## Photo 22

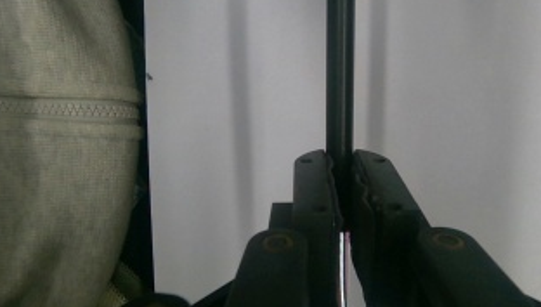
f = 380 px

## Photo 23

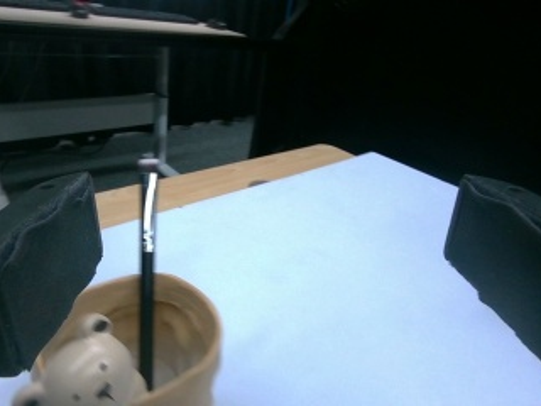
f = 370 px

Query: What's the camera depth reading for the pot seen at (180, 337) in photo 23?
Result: Around 18.6 centimeters.
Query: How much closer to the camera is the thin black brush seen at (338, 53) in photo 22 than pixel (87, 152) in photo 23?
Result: 186.3 centimeters.
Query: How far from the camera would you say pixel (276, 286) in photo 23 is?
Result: Around 30.8 centimeters.
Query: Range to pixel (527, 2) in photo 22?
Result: Around 16.0 centimeters.
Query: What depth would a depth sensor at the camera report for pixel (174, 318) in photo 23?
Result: Around 18.6 centimeters.
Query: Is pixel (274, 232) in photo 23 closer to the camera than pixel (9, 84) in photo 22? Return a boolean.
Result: False
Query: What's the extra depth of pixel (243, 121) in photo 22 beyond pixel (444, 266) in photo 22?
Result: Around 11.7 centimeters.
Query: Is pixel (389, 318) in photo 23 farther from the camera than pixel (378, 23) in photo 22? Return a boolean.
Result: True
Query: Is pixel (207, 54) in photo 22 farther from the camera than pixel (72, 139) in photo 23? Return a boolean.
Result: False
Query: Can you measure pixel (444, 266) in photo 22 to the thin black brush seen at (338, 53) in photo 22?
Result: Around 4.8 centimeters.
